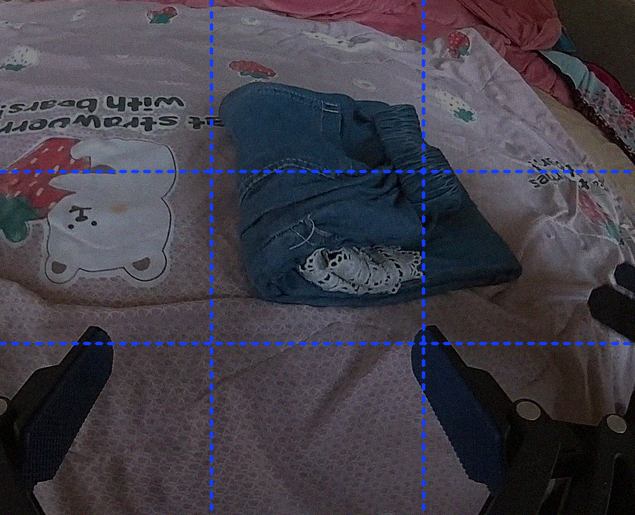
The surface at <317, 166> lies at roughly 18.8 cm from the camera.
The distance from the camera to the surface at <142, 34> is 41.2 cm.
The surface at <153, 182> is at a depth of 22.8 cm.
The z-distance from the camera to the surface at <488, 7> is 93.9 cm.
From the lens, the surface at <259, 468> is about 13.4 cm away.
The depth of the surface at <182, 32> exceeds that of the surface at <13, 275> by 29.7 cm.
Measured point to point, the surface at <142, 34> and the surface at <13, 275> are 43.2 cm apart.
